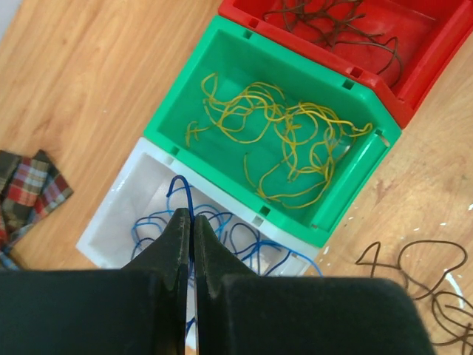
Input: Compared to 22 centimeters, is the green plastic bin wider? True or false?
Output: false
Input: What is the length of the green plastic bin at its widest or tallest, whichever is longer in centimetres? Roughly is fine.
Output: 18 centimeters
